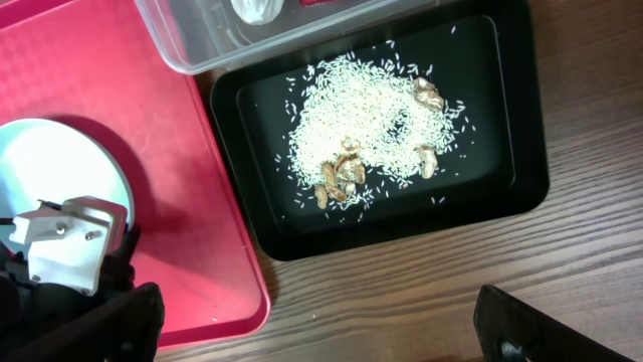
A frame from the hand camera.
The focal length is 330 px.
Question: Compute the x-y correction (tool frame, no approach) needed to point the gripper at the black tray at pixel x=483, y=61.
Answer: Right 5.8 inches / up 1.9 inches

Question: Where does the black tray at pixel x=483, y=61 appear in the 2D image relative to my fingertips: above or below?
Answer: Above

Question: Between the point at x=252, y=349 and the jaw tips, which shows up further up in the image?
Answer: The jaw tips

